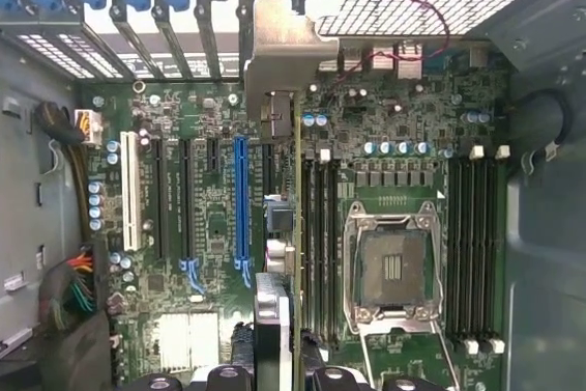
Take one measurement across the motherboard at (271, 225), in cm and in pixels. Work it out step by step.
Physical size ≈ 31.6 cm
Endpoints: (92, 222), (503, 230)
Size in the image = √((503 − 92)² + (230 − 222)²) = 411 px
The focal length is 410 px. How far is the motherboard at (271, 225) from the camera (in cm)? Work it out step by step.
Depth = focal length × physical size ÷ size in the image = 410 × 31.6 ÷ 411 = 31.5 cm
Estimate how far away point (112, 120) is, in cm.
30.3
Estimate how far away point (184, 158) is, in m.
0.305
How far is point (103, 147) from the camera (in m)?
0.304
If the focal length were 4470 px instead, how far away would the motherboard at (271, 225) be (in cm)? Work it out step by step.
Depth = focal length × physical size ÷ size in the image = 4470 × 31.6 ÷ 411 = 343.7 cm
